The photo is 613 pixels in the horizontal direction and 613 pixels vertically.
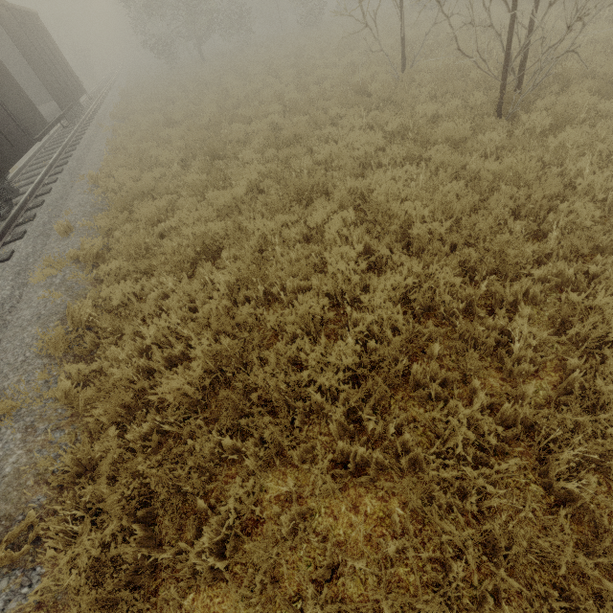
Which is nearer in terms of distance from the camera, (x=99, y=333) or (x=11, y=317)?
(x=99, y=333)

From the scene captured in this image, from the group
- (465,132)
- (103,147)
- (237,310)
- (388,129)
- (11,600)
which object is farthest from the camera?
(103,147)

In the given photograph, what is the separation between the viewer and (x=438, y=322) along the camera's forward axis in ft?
12.7

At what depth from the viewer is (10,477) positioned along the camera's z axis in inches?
128

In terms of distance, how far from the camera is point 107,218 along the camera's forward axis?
23.8ft

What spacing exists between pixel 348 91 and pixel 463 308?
915 cm

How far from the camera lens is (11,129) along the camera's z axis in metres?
8.50

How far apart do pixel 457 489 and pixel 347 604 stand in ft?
4.11

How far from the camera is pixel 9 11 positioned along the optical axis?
12336mm

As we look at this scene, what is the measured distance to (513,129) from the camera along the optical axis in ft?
20.7

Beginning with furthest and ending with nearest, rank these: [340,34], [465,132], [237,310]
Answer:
[340,34], [465,132], [237,310]

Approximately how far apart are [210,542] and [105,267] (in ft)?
16.5

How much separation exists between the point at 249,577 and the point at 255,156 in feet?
27.1

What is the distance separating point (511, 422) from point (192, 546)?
3136mm

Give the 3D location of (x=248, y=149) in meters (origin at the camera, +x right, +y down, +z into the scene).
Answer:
(-1.61, -4.35, 8.51)

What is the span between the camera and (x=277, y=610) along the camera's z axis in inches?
95.4

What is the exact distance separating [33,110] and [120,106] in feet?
29.4

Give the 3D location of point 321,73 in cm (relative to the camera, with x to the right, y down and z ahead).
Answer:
(67, -1059, 1391)

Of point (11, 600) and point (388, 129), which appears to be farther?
point (388, 129)

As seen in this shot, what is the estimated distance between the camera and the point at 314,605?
222 cm

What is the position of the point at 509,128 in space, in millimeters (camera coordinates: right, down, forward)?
(4485, -3933, 6785)

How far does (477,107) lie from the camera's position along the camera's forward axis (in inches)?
280

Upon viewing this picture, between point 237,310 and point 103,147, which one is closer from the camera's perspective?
point 237,310
